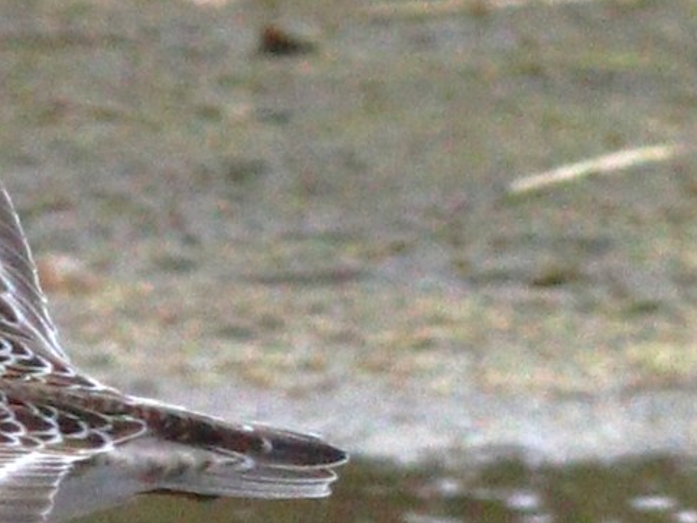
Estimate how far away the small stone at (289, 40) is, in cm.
1089.8
